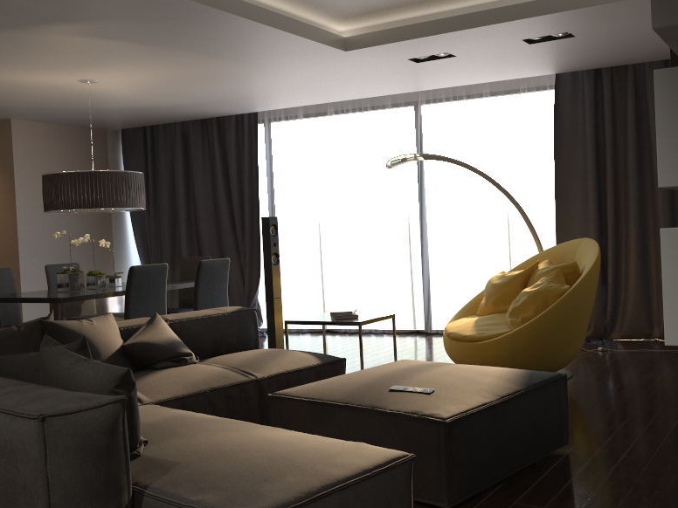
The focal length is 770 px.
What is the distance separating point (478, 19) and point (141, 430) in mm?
3712

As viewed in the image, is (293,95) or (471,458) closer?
(471,458)

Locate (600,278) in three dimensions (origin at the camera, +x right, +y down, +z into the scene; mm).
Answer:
(2413, 222, 6937)

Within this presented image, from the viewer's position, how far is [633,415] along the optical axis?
4310 mm

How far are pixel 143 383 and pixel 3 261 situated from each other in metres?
5.42

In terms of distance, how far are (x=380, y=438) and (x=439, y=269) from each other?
5.04m

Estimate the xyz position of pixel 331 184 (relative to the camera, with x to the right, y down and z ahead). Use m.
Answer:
(-0.08, -0.77, 8.57)

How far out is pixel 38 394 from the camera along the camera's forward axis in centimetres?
238

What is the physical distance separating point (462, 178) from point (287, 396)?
474 centimetres

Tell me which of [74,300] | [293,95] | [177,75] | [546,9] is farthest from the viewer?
[293,95]

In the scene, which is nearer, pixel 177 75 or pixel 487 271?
pixel 177 75

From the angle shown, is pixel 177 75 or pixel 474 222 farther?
pixel 474 222

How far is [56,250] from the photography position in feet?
29.0

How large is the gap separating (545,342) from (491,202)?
9.99ft

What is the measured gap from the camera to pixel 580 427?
4151mm

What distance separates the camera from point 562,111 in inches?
278

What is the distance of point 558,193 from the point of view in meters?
7.09

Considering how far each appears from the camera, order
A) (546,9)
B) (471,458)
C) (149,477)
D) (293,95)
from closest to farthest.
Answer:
(149,477) → (471,458) → (546,9) → (293,95)

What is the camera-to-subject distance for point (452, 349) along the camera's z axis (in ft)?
18.2

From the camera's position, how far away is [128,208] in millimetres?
6412

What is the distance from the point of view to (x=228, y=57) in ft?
19.3

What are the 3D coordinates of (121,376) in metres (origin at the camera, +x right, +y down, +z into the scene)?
(-0.70, 0.40, 2.56)

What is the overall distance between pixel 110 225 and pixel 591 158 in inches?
227
